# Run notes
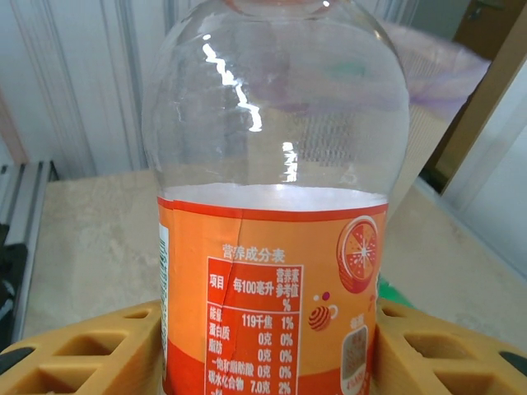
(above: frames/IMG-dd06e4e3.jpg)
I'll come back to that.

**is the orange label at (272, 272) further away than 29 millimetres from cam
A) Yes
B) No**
A

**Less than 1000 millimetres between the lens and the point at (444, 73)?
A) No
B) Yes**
B

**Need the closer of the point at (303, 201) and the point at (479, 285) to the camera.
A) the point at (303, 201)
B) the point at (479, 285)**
A

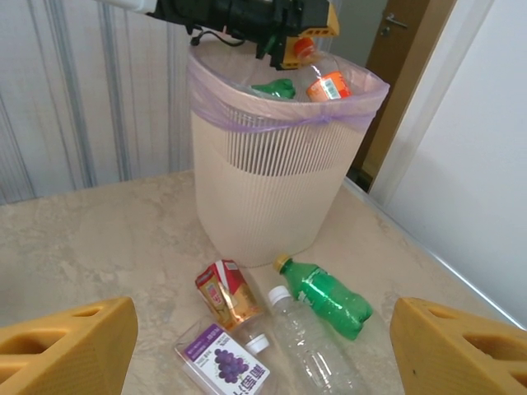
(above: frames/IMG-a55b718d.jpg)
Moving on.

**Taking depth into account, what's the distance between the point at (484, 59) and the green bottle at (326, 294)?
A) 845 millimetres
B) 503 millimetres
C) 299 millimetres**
B

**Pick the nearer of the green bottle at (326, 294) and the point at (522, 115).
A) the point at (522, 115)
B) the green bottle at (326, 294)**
B

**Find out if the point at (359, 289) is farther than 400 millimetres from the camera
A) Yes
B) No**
A

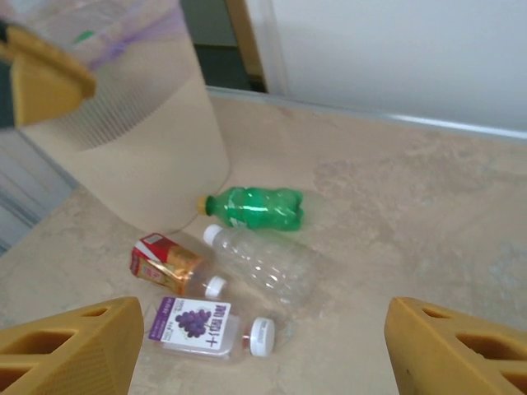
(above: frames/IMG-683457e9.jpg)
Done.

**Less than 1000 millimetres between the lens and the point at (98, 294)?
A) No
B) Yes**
B

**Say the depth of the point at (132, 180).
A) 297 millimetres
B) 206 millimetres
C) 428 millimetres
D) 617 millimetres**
C

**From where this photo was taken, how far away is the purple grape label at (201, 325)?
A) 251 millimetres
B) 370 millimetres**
B

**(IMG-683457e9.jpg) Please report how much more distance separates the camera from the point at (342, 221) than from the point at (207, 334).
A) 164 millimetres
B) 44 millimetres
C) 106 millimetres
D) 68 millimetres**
C

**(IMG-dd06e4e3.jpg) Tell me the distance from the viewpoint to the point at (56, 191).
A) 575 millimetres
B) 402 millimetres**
A

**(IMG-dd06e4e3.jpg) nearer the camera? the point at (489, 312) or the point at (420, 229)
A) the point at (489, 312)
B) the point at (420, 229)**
A

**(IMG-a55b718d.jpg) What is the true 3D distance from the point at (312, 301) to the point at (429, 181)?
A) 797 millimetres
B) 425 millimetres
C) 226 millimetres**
B

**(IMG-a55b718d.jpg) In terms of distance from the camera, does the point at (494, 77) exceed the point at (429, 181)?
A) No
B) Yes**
A

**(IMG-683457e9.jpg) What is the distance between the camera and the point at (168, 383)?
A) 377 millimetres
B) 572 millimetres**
A

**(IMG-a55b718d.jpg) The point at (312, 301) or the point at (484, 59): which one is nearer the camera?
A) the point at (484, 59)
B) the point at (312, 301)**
B

